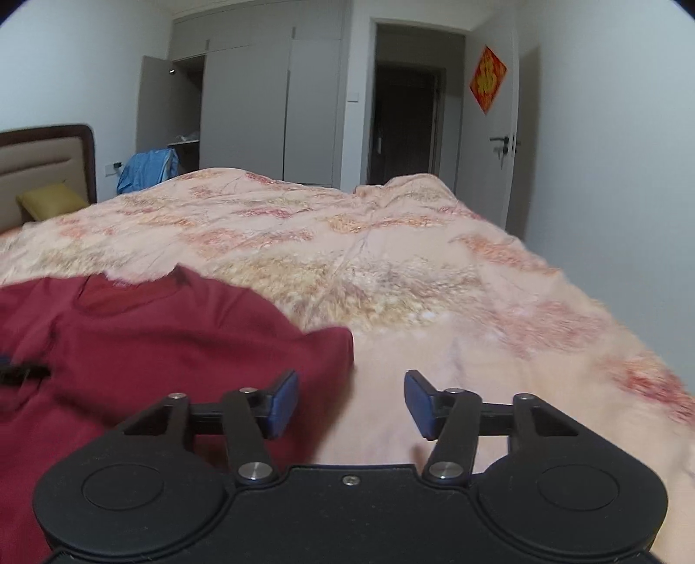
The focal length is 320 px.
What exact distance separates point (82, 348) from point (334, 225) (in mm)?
511

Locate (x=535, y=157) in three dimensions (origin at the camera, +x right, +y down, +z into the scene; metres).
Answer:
(1.337, -1.034, 1.933)

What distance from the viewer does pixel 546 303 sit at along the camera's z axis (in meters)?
0.330

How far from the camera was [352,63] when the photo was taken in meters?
2.184

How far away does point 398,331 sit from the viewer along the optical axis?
11.37 inches

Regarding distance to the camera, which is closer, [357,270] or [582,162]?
[357,270]

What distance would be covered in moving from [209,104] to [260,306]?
9.719ft

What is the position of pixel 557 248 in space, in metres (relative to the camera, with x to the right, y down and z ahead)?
(1.318, -0.324, 1.775)

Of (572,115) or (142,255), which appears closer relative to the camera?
(142,255)

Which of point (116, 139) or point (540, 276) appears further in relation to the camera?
point (116, 139)

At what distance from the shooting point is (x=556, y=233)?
177.0cm

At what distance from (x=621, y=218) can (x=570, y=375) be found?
157.3 cm

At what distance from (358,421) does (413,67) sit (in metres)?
4.183

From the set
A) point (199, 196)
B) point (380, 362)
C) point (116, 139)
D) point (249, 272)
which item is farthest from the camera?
point (116, 139)

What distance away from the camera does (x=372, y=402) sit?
208 mm

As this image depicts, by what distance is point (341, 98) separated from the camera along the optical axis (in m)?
2.316

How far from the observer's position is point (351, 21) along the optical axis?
2010mm

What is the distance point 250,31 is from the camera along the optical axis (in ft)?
6.756

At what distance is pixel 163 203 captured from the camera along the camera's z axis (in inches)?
40.74

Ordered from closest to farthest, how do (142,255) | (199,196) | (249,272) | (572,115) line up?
(249,272) < (142,255) < (199,196) < (572,115)

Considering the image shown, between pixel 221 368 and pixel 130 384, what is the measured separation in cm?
7.0

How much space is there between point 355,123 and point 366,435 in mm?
2697

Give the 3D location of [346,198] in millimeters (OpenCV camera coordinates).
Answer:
(-17, -338, 1063)
